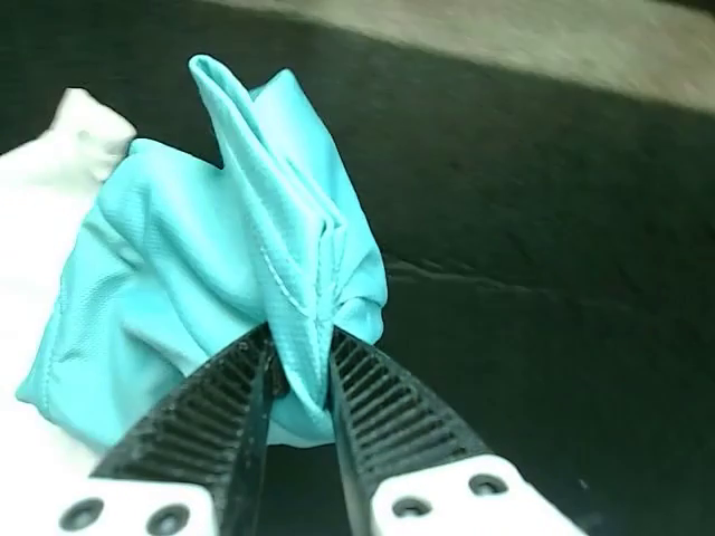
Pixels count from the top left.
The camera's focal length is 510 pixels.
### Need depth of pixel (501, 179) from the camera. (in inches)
Roughly 11.0 in from the viewpoint.

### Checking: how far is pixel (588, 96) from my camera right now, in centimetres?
It's roughly 27.7 cm from the lens.

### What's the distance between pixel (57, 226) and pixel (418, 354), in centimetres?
I'd say 20.0 cm.

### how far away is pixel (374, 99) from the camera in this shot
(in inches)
11.2 in from the camera.

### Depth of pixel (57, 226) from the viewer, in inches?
About 10.1 in.

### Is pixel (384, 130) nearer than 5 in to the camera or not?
No

